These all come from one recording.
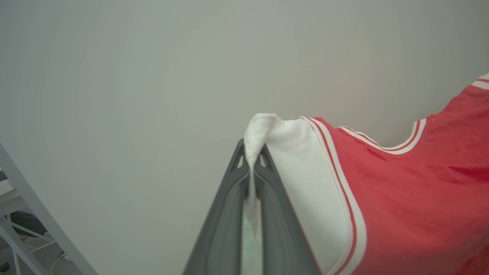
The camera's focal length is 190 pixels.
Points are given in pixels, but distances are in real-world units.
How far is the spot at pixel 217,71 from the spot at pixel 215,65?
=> The distance is about 0.4 inches.
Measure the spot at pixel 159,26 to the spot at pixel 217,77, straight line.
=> That's roughly 4.2 inches.
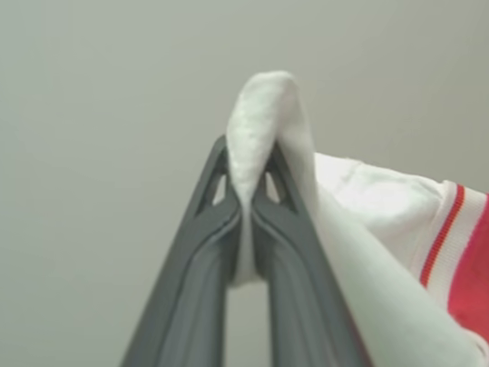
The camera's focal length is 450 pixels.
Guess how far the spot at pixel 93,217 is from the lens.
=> I'd estimate 18.8 inches.
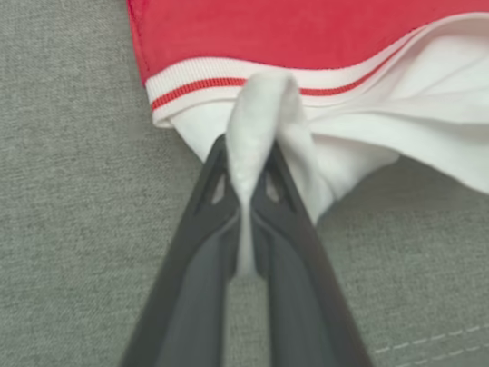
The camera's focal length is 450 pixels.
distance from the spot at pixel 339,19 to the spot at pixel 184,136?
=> Estimated: 3.0 inches.
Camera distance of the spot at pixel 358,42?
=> 6.3 inches or so.
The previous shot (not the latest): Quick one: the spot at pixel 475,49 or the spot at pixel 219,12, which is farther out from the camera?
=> The more distant is the spot at pixel 475,49.
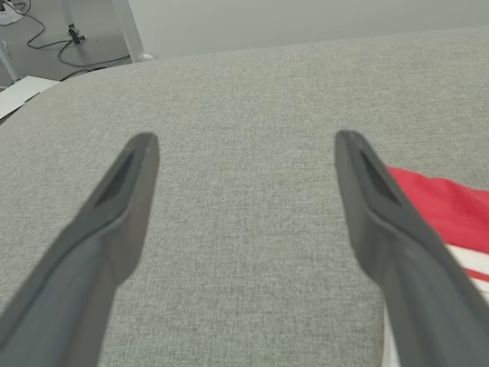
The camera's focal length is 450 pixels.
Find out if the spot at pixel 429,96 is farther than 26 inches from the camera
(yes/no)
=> No.
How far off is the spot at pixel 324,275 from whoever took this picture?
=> Looks like 8.7 inches.
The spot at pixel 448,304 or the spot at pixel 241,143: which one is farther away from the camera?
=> The spot at pixel 241,143, it's more distant.
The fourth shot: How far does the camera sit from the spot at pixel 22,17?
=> About 65.9 inches from the camera.
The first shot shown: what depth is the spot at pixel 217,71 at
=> Depth: 11.4 inches.
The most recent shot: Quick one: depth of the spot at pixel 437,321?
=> I'd say 2.8 inches.
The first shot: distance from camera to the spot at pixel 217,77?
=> Somewhere near 11.4 inches.
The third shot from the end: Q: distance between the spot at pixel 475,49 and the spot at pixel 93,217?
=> Best guess: 19.0 inches.
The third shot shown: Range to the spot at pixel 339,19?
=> About 6.4 inches from the camera.
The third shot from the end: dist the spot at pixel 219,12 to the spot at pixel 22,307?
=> That's roughly 14.8 inches.
